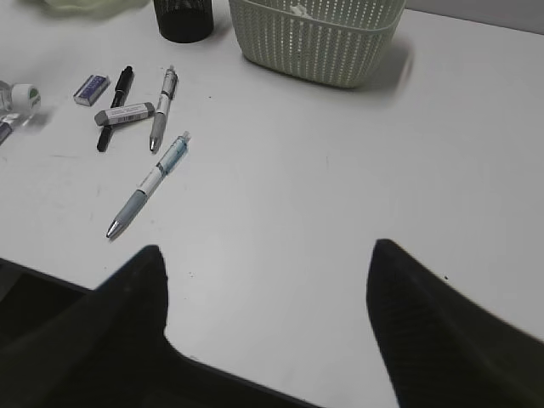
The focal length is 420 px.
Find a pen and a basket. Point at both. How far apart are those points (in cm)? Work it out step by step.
Pen: at (174, 153), depth ≈ 43.9 cm
Basket: at (325, 42), depth ≈ 46.5 cm
Offset in the image plane ≈ 20.5 cm
Depth offset = 46.5 - 43.9 = 2.6 cm
Straight-line distance = √(offset in the image plane² + depth offset²) = √(20.5² + 2.6²) = 20.7 cm
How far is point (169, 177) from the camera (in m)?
0.423
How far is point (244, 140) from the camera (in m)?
0.458
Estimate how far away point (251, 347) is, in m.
0.320
